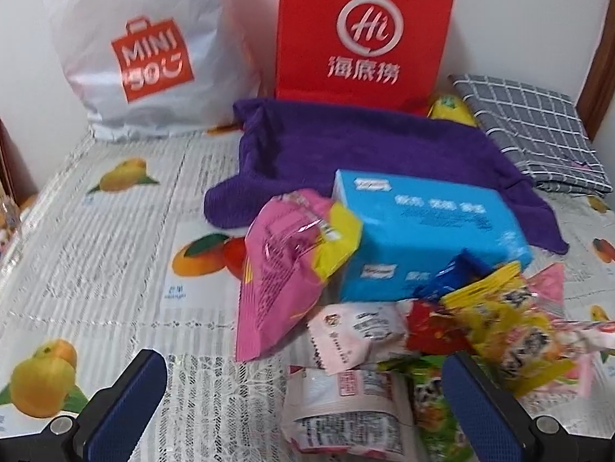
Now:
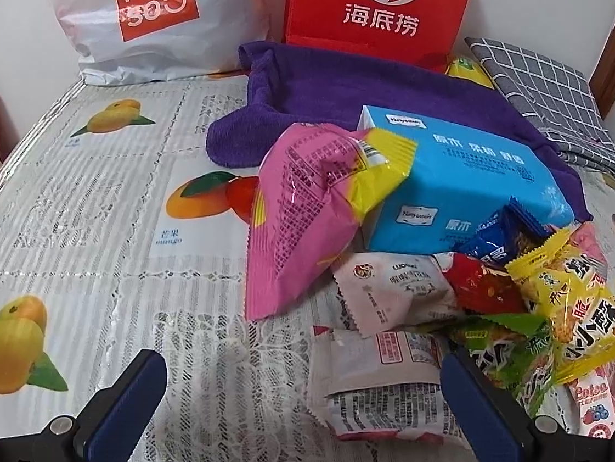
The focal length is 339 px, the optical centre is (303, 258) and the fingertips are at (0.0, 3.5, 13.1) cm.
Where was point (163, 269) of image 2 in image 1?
[171, 319]
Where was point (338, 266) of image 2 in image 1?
[312, 317]
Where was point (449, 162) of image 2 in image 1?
[405, 223]
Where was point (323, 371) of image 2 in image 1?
[294, 401]
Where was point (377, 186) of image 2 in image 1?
[335, 256]
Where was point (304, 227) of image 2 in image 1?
[278, 290]
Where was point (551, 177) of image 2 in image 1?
[512, 221]
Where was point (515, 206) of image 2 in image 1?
[468, 255]
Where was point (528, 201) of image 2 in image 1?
[481, 250]
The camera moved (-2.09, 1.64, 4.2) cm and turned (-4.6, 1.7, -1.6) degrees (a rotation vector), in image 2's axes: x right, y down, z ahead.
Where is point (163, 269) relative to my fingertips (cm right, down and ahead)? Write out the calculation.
Same point in image 1: (171, 319)
Lens distortion: too large to triangulate
Depth: about 17.8 cm
Right of the camera: about -7.8 cm
Down from the camera: about 0.6 cm
Offset = (right, down, depth) - fingertips = (-7.8, 0.6, 17.8) - (0.0, 3.5, 13.1) = (-7.8, -2.9, 4.7) cm
Would closing now pinch that exact spot? no
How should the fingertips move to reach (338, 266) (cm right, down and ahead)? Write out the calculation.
Same point in image 1: (312, 317)
Lens distortion: small
Without the rotation = (312, 317) rotated by (4.6, -1.7, 1.6) degrees = (301, 289)
Shift in x = 301 - 338 = -37 px
Pixels from centre = 301 - 303 = -2 px
Depth = (focal length * move right - pixels from centre * move ahead) / shift = (339 * (-2.09) - (-2) * 4.2) / (-37) = (-708.51 - (-8.4)) / (-37) = -700.11 / (-37) = 18.9 cm
Right of the camera = (x - centre x) * depth / focal length = (338 - 303) * 18.9 / 339 = 2.0 cm
Down from the camera = (y - centre y) * depth / focal length = (266 - 258) * 18.9 / 339 = 0.4 cm
Offset = (right, down, depth) - fingertips = (2.0, 0.4, 18.9) - (0.0, 3.5, 13.1) = (2.0, -3.1, 5.8) cm
Would closing now pinch that exact spot? no
